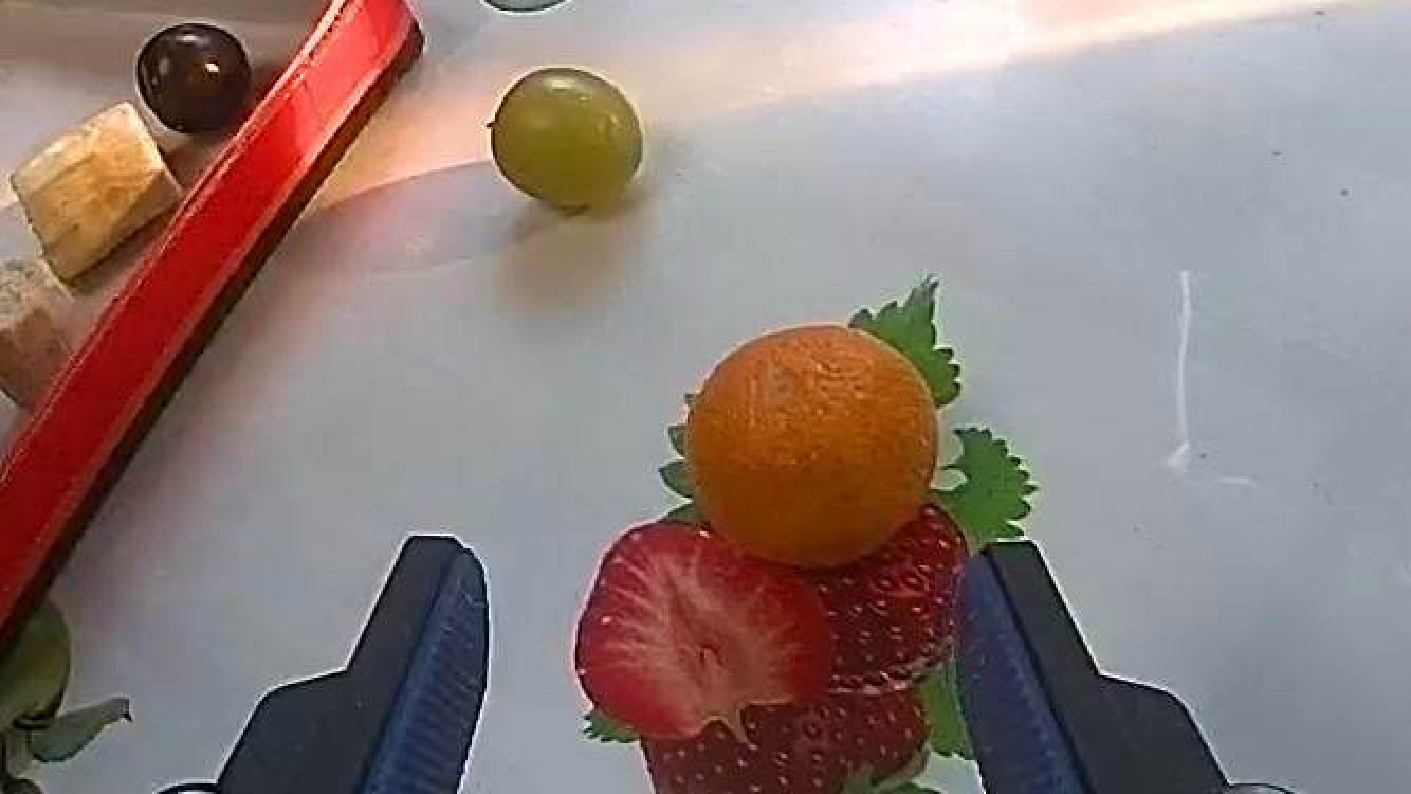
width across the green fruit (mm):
29
